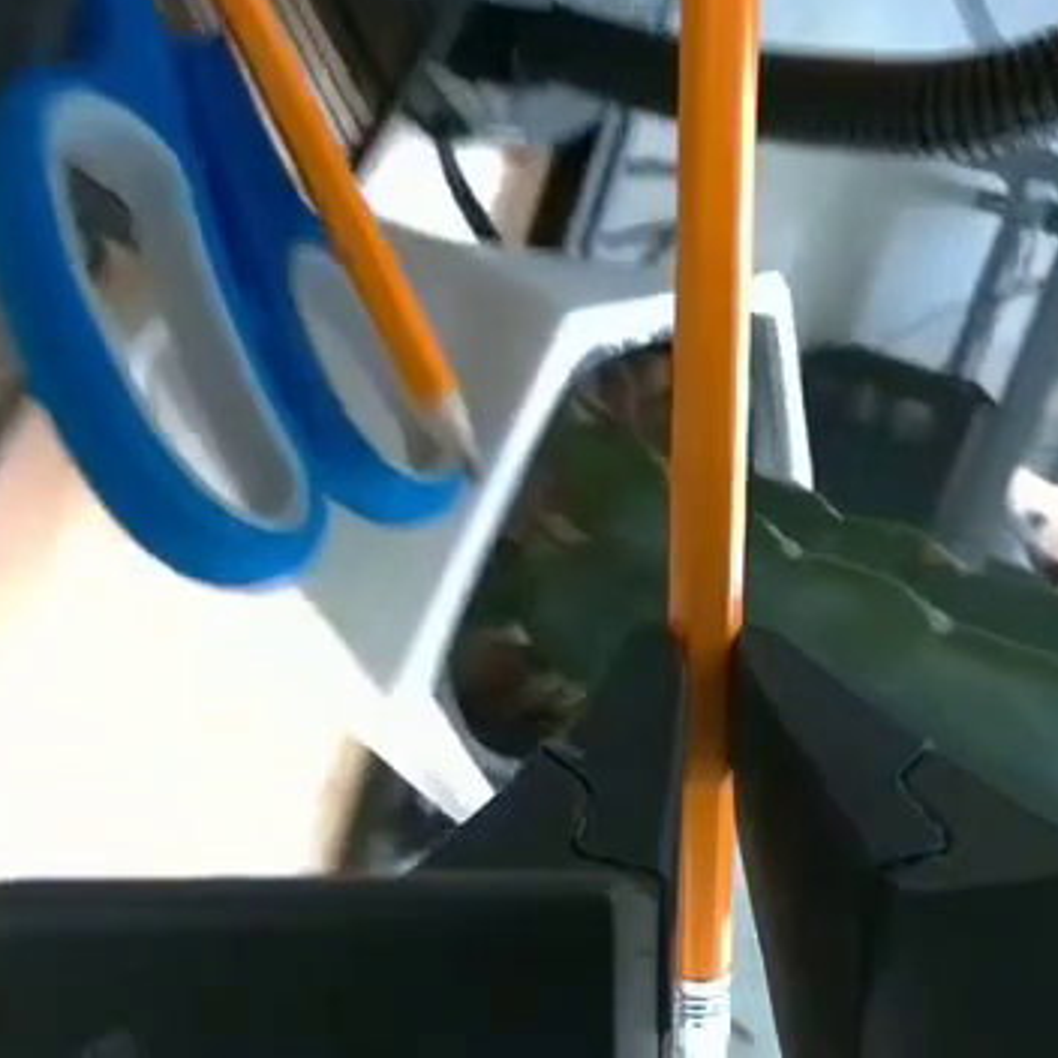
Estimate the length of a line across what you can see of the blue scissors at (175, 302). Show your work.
Real size: about 6.9 cm
Edges: (49, 67), (314, 560)
Size in pixels = sqrt((314 - 49)^2 + (560 - 67)^2) = 560 px
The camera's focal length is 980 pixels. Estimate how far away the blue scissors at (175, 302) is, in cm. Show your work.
Distance from the camera = focal length * real size / size in pixels = 980 * 6.9 / 560 = 12.1 cm
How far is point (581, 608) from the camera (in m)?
0.205
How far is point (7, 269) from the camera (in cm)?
10.5
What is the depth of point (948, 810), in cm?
6.5
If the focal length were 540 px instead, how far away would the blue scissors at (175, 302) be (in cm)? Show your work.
Distance from the camera = focal length * real size / size in pixels = 540 * 6.9 / 560 = 6.7 cm
